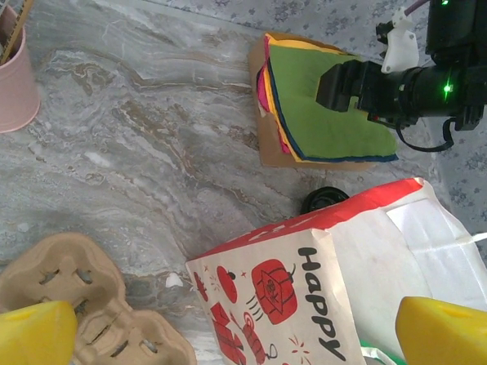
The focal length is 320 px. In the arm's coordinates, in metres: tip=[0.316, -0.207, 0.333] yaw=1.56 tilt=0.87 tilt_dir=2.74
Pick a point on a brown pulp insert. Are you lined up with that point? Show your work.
Brown pulp insert: pixel (130, 350)
Going straight down, the gripper lands at: (125, 311)
Gap right in the image ≈ 0.013 m
Gap up in the image ≈ -0.042 m
Image right, in the arm's axes = (cos(yaw), sin(yaw)) = (cos(1.56), sin(1.56)) = (0.011, 1.000)
Image up, in the arm's axes = (-sin(yaw), cos(yaw)) = (-1.000, 0.011)
Move = gap right * image right + gap up * image up = 0.013 * (0.011, 1.000) + (-0.042) * (-1.000, 0.011) = (0.042, 0.013) m
New position = tip + move = (0.316, -0.207) + (0.042, 0.013) = (0.358, -0.194) m
Length of the move = sqrt(0.042^2 + 0.013^2) = 0.044 m
Lined up (within 0.02 m)? 0.044 >= 0.02, so no
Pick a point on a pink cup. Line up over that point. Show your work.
Pink cup: pixel (1, 95)
Going straight down, the gripper lands at: (125, 311)
Gap right in the image ≈ -0.142 m
Gap up in the image ≈ 0.196 m
Image right, in the arm's axes = (cos(yaw), sin(yaw)) = (cos(1.56), sin(1.56)) = (0.011, 1.000)
Image up, in the arm's axes = (-sin(yaw), cos(yaw)) = (-1.000, 0.011)
Move = gap right * image right + gap up * image up = -0.142 * (0.011, 1.000) + 0.196 * (-1.000, 0.011) = (-0.198, -0.140) m
New position = tip + move = (0.316, -0.207) + (-0.198, -0.140) = (0.118, -0.347) m
Length of the move = sqrt((-0.198)^2 + (-0.140)^2) = 0.242 m
Already lined up (within 0.02 m)? 0.242 >= 0.02, so no
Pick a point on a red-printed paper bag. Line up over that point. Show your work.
Red-printed paper bag: pixel (273, 286)
Going straight down, the gripper lands at: (125, 311)
Gap right in the image ≈ 0.085 m
Gap up in the image ≈ 0.018 m
Image right, in the arm's axes = (cos(yaw), sin(yaw)) = (cos(1.56), sin(1.56)) = (0.011, 1.000)
Image up, in the arm's axes = (-sin(yaw), cos(yaw)) = (-1.000, 0.011)
Move = gap right * image right + gap up * image up = 0.085 * (0.011, 1.000) + 0.018 * (-1.000, 0.011) = (-0.017, 0.085) m
New position = tip + move = (0.316, -0.207) + (-0.017, 0.085) = (0.299, -0.122) m
Length of the move = sqrt((-0.017)^2 + 0.085^2) = 0.087 m
Already lined up (within 0.02 m)? 0.087 >= 0.02, so no
